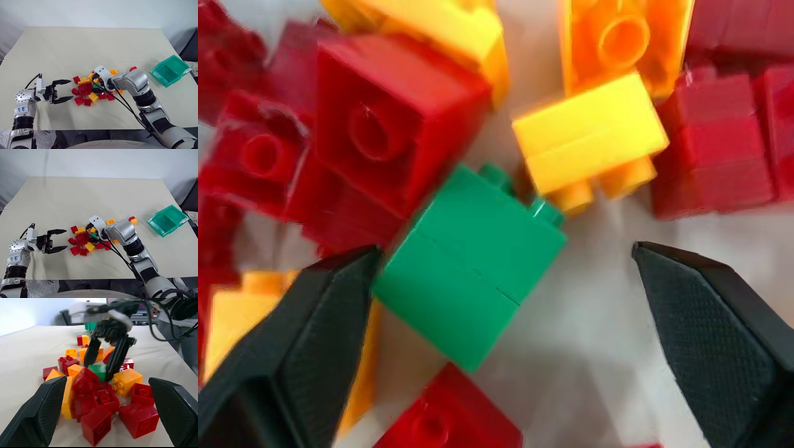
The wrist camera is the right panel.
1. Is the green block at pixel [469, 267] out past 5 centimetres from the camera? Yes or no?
yes
